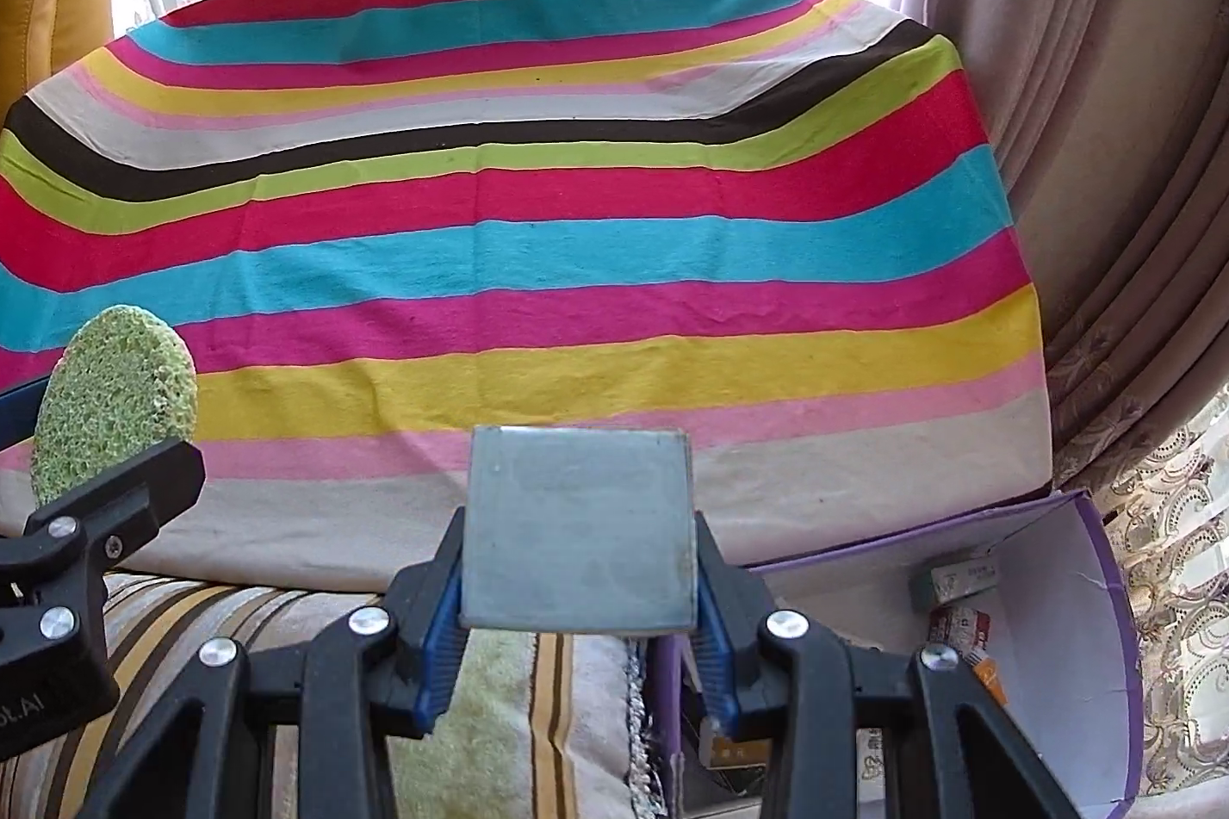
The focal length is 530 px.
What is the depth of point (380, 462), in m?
0.229
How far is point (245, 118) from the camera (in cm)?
42.2
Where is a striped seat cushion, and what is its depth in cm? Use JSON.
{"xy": [527, 805], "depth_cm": 11.2}
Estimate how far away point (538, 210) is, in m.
0.338
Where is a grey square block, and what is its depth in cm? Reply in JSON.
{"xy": [580, 533], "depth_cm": 9.1}
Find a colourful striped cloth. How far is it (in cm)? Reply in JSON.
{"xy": [417, 195], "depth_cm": 34.6}
